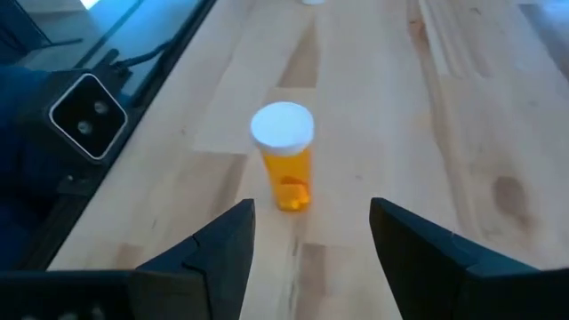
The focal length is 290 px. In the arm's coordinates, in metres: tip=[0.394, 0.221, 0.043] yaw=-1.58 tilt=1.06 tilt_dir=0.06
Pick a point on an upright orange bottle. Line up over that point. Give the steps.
Upright orange bottle: at (284, 156)
Going straight down, the gripper lands at: (321, 258)
Gap right in the image ~ -0.012 m
Gap up in the image ~ 0.023 m
Image right, in the arm's axes = (cos(yaw), sin(yaw)) = (cos(-1.58), sin(-1.58)) = (-0.009, -1.000)
Image up, in the arm's axes = (-sin(yaw), cos(yaw)) = (1.000, -0.009)
Move = gap right * image right + gap up * image up = -0.012 * (-0.009, -1.000) + 0.023 * (1.000, -0.009) = (0.023, 0.012) m
Goal = tip + move = (0.394, 0.221) + (0.023, 0.012) = (0.417, 0.233) m
Length of the move = sqrt(0.023**2 + 0.012**2) = 0.026 m
Lined up before the move (within 0.02 m)? 0.026 >= 0.02, so no
